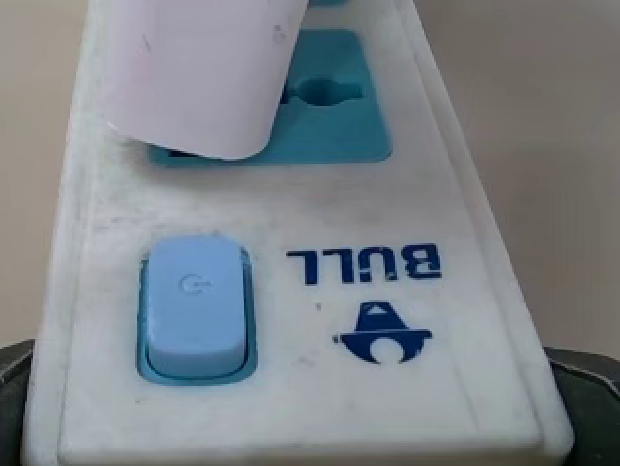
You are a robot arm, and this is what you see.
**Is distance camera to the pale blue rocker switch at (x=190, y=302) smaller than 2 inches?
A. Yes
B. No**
B

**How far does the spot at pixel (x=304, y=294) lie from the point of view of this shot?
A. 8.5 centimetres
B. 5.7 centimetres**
A

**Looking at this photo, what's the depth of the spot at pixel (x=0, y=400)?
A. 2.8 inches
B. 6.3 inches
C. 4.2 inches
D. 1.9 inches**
A

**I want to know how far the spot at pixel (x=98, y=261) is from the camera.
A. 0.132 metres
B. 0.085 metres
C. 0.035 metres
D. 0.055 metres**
B

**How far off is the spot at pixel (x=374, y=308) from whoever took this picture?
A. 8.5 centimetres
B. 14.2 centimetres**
A

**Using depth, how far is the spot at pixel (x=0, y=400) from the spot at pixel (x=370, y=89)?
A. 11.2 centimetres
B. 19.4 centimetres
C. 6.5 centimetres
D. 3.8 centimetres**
C

